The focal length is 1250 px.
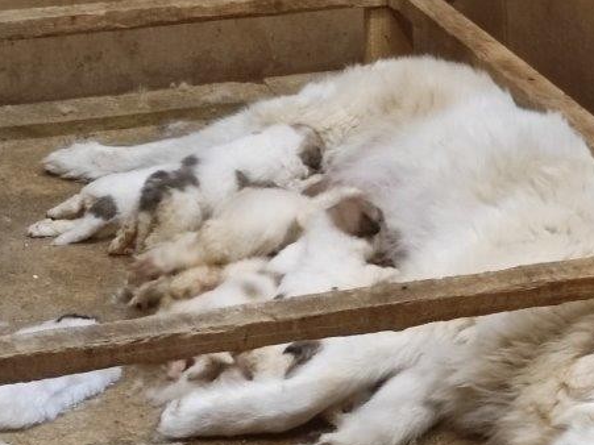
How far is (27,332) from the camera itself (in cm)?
290

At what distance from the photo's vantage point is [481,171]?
3.99 metres

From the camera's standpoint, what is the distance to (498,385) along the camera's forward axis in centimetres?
342

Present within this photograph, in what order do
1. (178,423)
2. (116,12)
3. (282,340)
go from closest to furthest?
(282,340), (178,423), (116,12)

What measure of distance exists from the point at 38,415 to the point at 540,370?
1.40 meters

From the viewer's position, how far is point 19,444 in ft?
11.3

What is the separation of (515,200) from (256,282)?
2.68 feet

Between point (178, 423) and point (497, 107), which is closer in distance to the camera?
point (178, 423)

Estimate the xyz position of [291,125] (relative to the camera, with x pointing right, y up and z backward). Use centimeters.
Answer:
(-2, 35, -459)

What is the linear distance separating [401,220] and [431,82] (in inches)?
26.5

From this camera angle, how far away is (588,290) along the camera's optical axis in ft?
10.1

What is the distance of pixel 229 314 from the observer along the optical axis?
2902mm

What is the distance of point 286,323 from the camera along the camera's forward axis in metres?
2.89

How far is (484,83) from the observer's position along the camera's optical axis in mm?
4464

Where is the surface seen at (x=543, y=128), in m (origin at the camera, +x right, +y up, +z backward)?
(0.79, 0.30, -4.02)

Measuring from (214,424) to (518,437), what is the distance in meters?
0.83

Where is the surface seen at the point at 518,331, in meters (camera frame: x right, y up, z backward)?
(0.60, -0.30, -3.40)

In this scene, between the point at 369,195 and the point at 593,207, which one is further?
the point at 369,195

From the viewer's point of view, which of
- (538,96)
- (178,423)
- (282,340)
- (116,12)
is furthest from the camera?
(116,12)

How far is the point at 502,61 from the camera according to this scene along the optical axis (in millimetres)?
4509

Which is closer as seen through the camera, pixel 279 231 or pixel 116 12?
pixel 279 231

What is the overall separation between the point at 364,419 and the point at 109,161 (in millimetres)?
1956

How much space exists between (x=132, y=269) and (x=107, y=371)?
42cm
